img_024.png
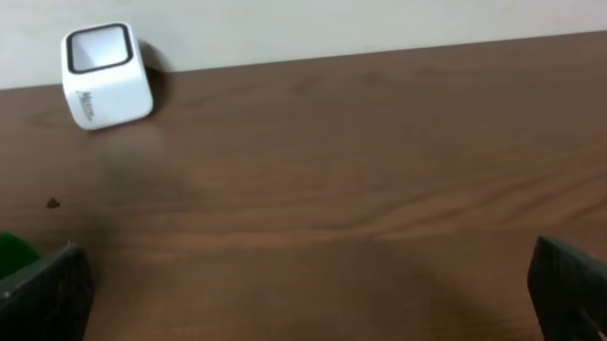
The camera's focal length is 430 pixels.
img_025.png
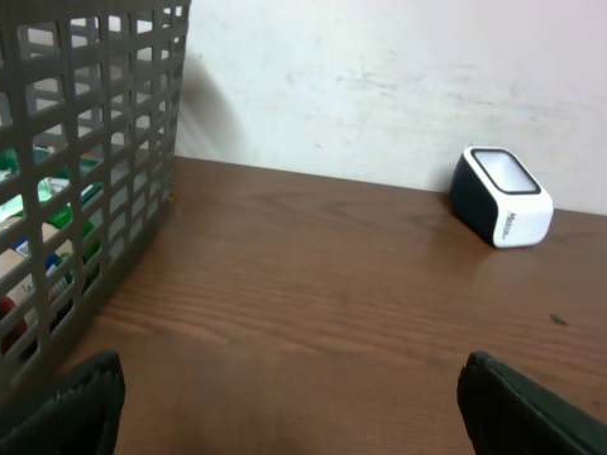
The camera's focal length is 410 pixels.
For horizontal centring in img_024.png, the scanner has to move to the right.
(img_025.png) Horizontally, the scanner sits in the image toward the right.
